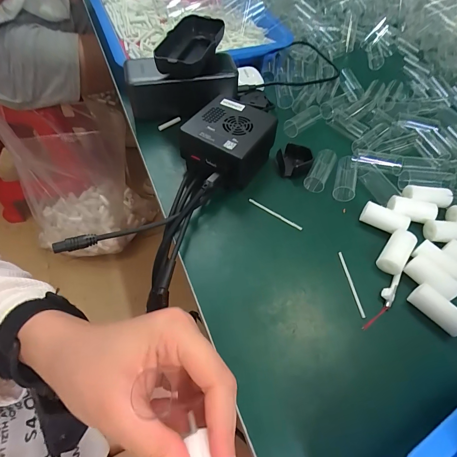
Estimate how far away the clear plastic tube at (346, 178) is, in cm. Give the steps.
Edge pixels: (349, 155), (342, 202)
Physical span: about 5.0 cm
Apparent span = sqrt((349 - 342)^2 + (202 - 155)^2) = 48 px
Focal length: about 290 px
Depth = focal length * physical span / apparent span = 290 * 5.0 / 48 = 30.2 cm
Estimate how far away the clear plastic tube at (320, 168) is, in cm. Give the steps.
Edge pixels: (331, 149), (310, 191)
Physical span: about 5.1 cm
Apparent span = sqrt((331 - 310)^2 + (191 - 149)^2) = 47 px
Depth = focal length * physical span / apparent span = 290 * 5.1 / 47 = 31.5 cm
